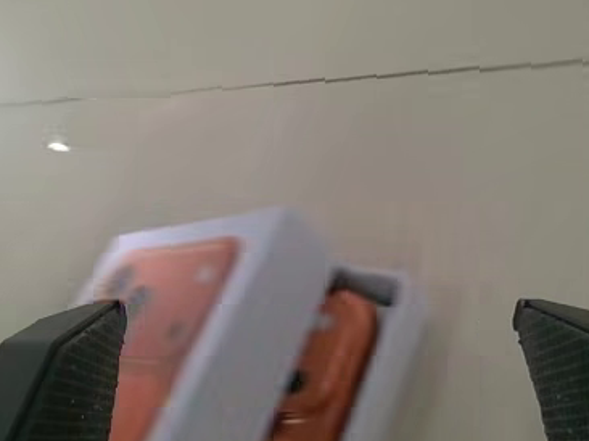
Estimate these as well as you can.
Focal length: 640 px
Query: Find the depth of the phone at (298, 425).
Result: 0.163 metres.
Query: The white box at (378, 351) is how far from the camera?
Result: 0.174 metres.
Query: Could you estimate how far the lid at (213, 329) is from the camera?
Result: 0.170 metres.
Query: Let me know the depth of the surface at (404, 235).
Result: 0.215 metres.
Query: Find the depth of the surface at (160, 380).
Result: 0.171 metres.
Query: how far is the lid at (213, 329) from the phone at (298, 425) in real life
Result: 0.034 metres.
